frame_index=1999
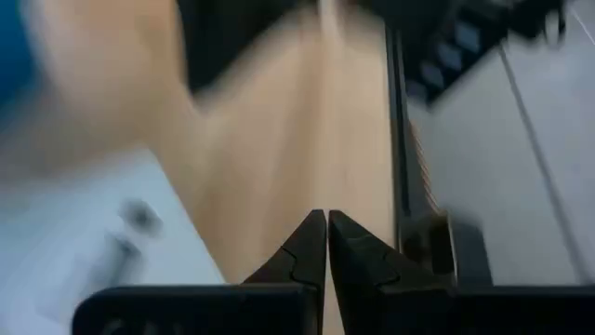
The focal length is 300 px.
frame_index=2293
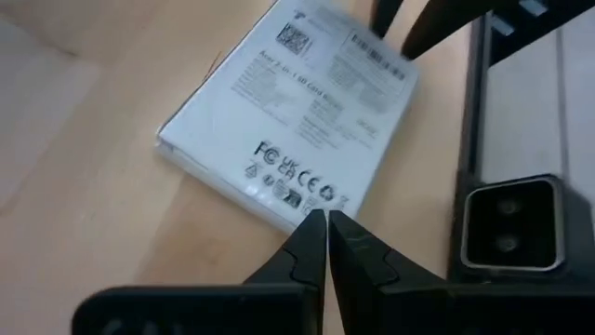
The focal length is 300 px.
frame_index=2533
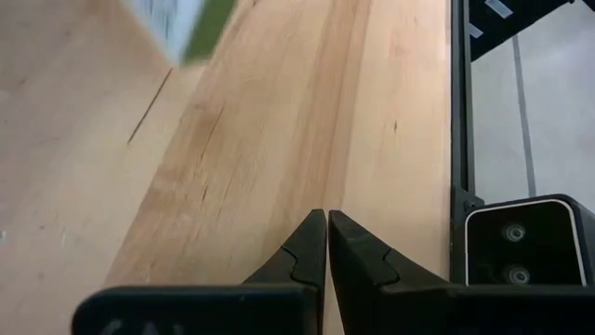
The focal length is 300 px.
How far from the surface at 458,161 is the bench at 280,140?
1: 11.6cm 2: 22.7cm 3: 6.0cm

1

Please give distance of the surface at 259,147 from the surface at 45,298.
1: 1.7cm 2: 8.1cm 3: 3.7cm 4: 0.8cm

2

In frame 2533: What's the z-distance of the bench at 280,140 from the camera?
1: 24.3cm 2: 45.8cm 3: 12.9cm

3

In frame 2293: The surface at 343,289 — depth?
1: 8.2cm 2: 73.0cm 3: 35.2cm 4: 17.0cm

1

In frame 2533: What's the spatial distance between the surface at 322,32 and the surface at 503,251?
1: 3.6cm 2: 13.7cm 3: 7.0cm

2

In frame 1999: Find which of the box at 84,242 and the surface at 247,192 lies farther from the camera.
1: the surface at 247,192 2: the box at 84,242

1

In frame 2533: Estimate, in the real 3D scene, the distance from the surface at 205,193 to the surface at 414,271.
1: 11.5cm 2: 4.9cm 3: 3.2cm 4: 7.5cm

4

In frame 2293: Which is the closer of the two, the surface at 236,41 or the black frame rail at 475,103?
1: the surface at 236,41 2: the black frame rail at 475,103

1

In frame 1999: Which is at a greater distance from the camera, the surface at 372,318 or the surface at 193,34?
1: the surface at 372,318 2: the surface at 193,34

2

